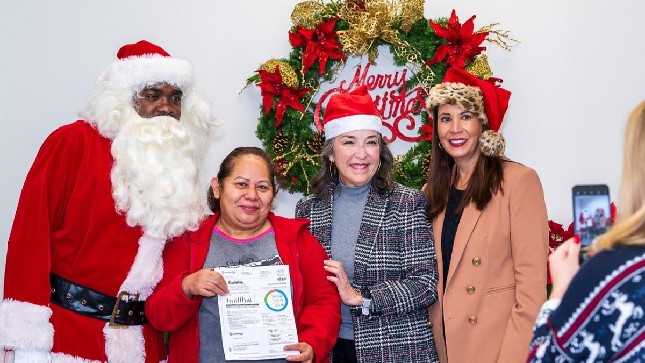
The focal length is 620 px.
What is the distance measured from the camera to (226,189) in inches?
107

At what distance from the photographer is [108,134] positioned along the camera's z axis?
2.76 meters

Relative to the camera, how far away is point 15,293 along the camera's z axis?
2441 mm

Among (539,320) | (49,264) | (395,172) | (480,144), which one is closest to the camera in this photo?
(539,320)

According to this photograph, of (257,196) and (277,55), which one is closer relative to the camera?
(257,196)

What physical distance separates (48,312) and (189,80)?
1.25m

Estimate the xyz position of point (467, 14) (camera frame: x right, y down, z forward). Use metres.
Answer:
(1.01, -1.16, 4.29)

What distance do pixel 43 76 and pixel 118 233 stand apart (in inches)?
85.5

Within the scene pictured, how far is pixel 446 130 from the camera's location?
3031 mm

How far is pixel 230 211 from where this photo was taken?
105 inches

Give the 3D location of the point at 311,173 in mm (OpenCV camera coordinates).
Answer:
(-73, -50, 4062)

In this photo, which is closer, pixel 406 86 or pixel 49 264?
pixel 49 264

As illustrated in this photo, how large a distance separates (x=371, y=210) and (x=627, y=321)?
1.57 m

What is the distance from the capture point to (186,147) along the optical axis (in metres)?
2.96

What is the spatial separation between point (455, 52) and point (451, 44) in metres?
0.06

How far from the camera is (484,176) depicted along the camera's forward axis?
2949 mm

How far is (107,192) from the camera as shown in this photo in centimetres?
264

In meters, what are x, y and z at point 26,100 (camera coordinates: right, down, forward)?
(-2.06, -0.56, 4.28)

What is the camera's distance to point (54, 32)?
4289 millimetres

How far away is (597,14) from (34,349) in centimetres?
396

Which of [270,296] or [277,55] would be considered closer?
[270,296]

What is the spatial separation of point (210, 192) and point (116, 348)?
0.84m

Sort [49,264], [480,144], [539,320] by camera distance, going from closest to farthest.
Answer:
1. [539,320]
2. [49,264]
3. [480,144]
